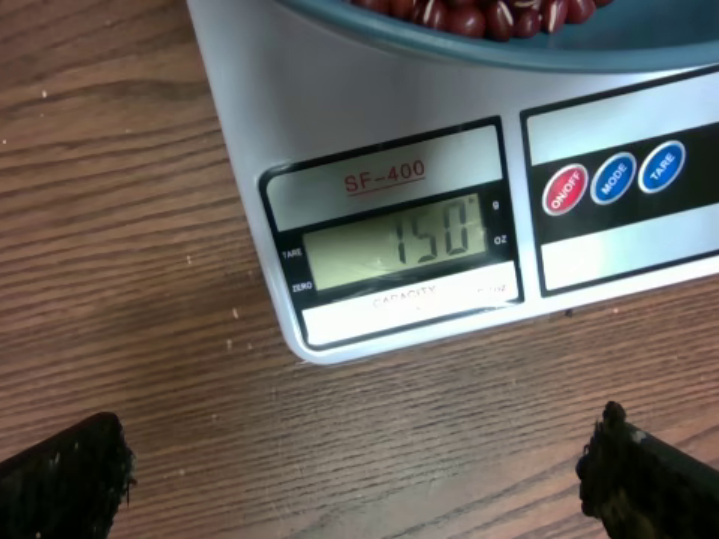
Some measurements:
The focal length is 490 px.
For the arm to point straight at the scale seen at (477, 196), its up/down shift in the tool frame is 30 millimetres up.
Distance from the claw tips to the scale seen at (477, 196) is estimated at 77 millimetres.
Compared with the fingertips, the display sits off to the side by 19 millimetres right.
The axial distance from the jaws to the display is 61 millimetres.
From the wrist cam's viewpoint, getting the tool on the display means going up.
